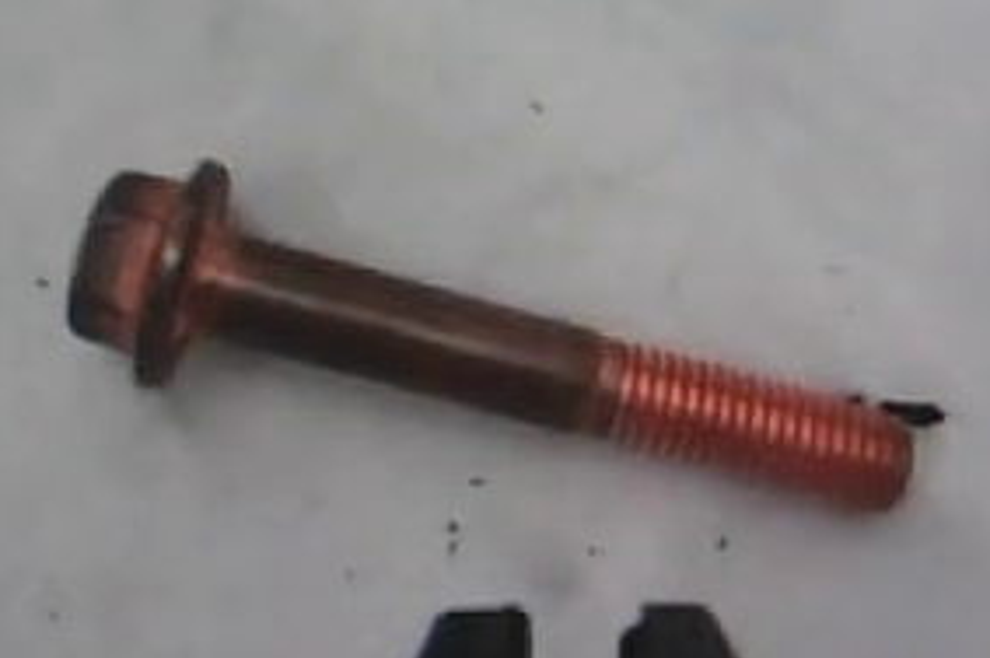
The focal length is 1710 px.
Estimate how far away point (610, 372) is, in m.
0.151
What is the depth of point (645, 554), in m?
0.158
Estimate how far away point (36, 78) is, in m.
0.161
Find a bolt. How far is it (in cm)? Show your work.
Position in the image: (481, 341)
Edge pixels: (83, 240), (881, 511)
Apparent size = √((881 - 83)² + (511 - 240)²) = 843 px
Physical size ≈ 7.4 cm
Depth = focal length · physical size / apparent size = 1710 · 7.4 / 843 = 15.0 cm
